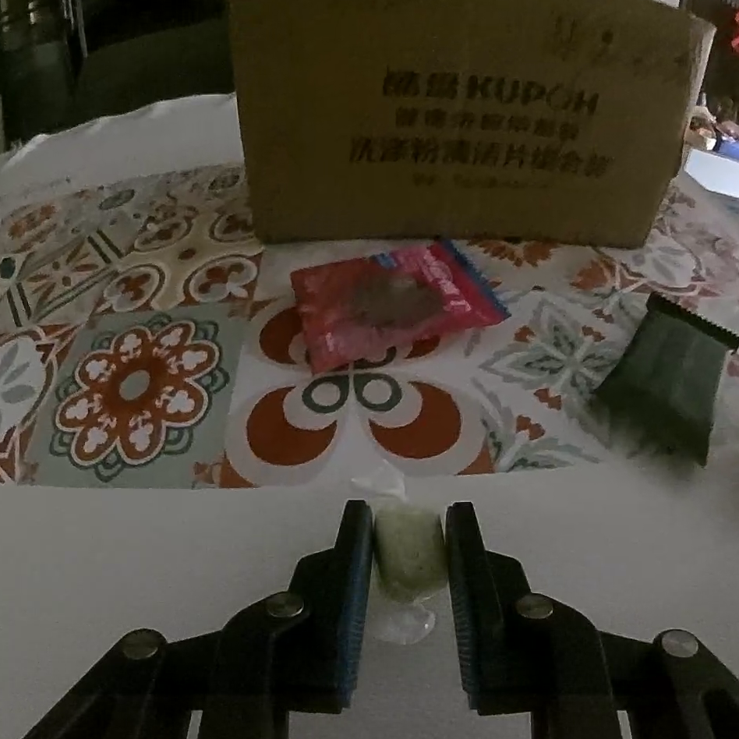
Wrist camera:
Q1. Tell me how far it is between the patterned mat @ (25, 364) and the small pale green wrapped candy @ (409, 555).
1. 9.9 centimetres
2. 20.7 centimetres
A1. 2.

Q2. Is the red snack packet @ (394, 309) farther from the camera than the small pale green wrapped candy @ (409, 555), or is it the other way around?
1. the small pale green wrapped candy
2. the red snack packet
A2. 2.

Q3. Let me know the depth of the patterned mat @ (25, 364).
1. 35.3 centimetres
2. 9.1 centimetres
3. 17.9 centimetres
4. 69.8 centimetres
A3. 3.

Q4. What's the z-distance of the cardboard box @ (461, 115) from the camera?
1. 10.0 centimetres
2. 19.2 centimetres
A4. 2.

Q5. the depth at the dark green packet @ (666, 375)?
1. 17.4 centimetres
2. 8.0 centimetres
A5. 1.

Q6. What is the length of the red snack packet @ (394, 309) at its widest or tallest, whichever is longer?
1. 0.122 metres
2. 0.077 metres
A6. 2.

